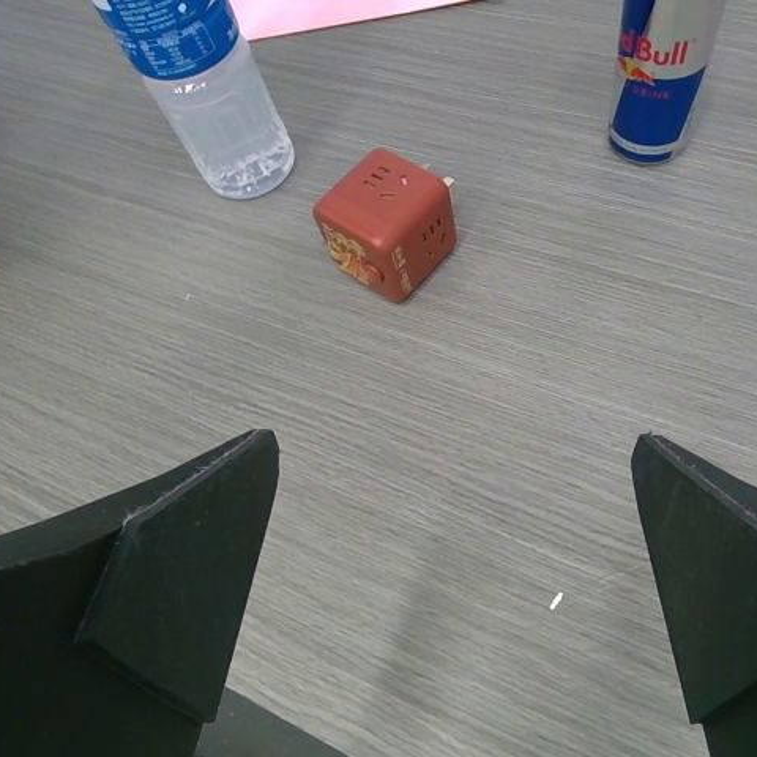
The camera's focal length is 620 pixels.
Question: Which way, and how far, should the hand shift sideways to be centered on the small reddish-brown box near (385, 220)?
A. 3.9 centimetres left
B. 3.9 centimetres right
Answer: A

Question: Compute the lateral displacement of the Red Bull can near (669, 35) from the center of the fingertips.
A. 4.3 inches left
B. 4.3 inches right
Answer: B

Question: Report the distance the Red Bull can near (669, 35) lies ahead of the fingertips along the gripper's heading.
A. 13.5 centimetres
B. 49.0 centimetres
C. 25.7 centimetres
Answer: C

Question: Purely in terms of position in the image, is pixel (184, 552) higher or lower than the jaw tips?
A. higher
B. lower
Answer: B

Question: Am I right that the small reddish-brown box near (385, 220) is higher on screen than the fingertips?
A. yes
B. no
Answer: A

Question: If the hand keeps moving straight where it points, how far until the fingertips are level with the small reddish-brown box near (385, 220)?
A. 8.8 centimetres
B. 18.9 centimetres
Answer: B

